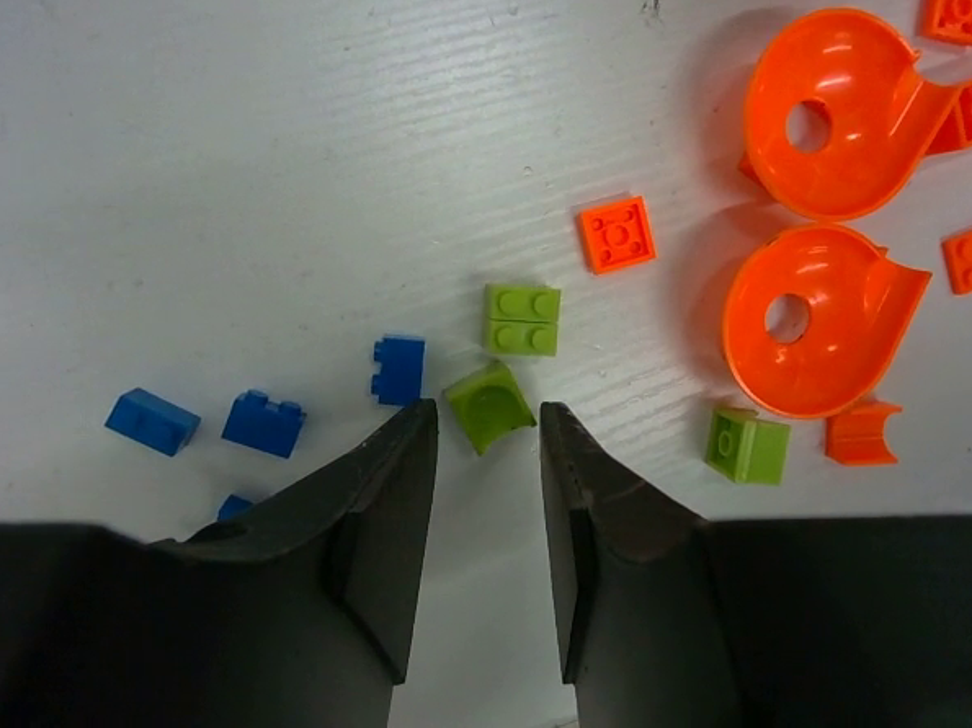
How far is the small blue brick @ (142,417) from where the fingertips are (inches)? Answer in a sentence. From the end effector fingertips to the small blue brick @ (142,417) it is 3.1in.
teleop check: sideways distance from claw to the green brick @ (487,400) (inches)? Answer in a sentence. The left/right displacement of the green brick @ (487,400) relative to the tool tip is 0.1in left.
